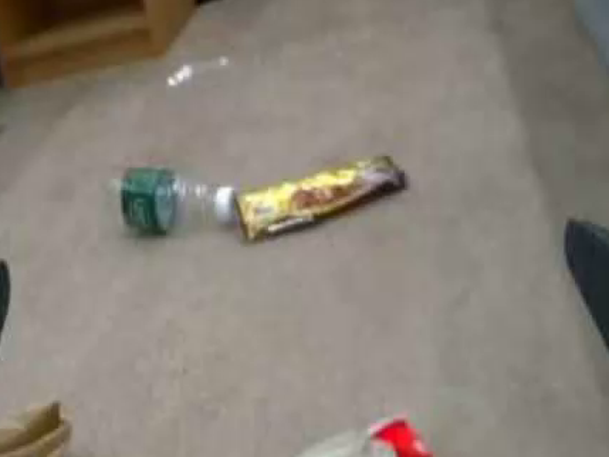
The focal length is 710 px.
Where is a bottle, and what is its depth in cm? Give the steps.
Pixel: (161, 202)
Opposite edges: (121, 201), (233, 201)
Size in pixels = 233 - 121 = 112 px
Physical size ≈ 14.8 cm
Distance from the camera = focal length · physical size / size in pixels = 710 · 14.8 / 112 = 93.8 cm
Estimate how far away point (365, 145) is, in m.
0.97
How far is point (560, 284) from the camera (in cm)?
64.7
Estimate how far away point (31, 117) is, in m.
1.45
